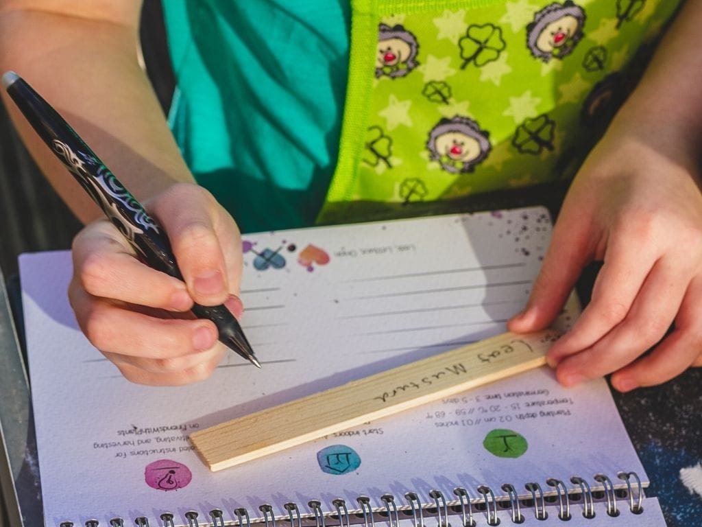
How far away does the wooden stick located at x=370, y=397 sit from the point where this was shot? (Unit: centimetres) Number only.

47.9

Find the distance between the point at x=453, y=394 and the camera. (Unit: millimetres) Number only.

487

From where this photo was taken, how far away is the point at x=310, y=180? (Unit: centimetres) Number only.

62.4

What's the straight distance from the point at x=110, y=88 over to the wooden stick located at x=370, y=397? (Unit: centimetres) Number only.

17.3

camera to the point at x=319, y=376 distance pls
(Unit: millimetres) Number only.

490

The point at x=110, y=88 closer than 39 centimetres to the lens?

no

